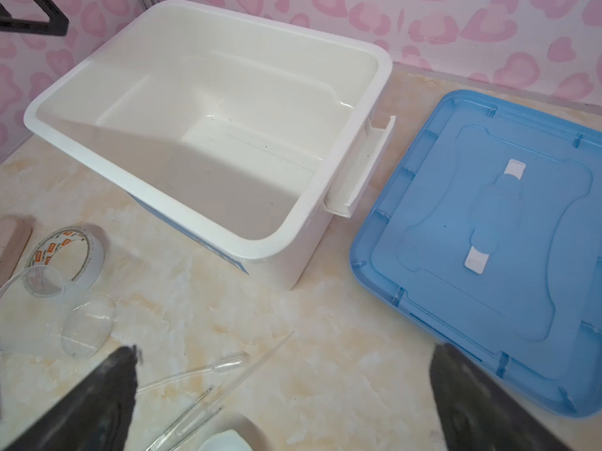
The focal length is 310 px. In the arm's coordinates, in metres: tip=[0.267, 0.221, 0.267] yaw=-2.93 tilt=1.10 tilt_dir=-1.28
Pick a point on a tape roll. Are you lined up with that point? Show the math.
Tape roll: pixel (71, 234)
Where the gripper would land, going straight down: (318, 405)
Offset right in the image ≈ -0.322 m
Offset up in the image ≈ 0.187 m
Image right, in the arm's axes = (cos(yaw), sin(yaw)) = (cos(-2.93), sin(-2.93)) = (-0.978, -0.210)
Image up, in the arm's axes = (-sin(yaw), cos(yaw)) = (0.210, -0.978)
Move = offset right × image right + offset up × image up = -0.322 × (-0.978, -0.210) + 0.187 × (0.210, -0.978) = (0.354, -0.115) m
Target = tip + move = (0.267, 0.221) + (0.354, -0.115) = (0.621, 0.106) m
Length of the move = √(0.354² + (-0.115)²) = 0.372 m
Lined up (within 0.02 m)? 0.372 ≥ 0.02, so no
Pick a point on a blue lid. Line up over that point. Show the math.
Blue lid: pixel (498, 237)
Where the gripper would land, going straight down: (318, 405)
Offset right in the image ≈ 0.217 m
Offset up in the image ≈ 0.148 m
Image right, in the arm's axes = (cos(yaw), sin(yaw)) = (cos(-2.93), sin(-2.93)) = (-0.978, -0.210)
Image up, in the arm's axes = (-sin(yaw), cos(yaw)) = (0.210, -0.978)
Move = offset right × image right + offset up × image up = 0.217 × (-0.978, -0.210) + 0.148 × (0.210, -0.978) = (-0.181, -0.190) m
Target = tip + move = (0.267, 0.221) + (-0.181, -0.190) = (0.086, 0.031) m
Length of the move = √((-0.181)² + (-0.190)²) = 0.262 m
Lined up to begin with (within 0.02 m)? 0.262 ≥ 0.02, so no
